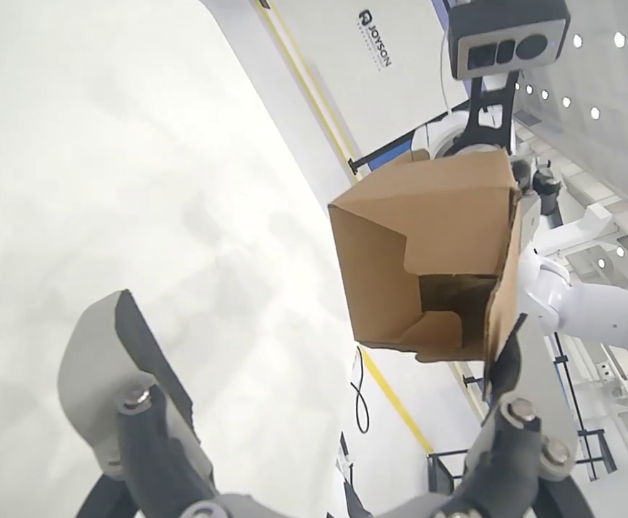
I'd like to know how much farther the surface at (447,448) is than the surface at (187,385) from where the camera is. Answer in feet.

The surface at (447,448) is 7.6 feet farther back.

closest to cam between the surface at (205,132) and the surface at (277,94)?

The surface at (205,132).

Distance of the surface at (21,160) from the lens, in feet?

About 0.8 feet from the camera.

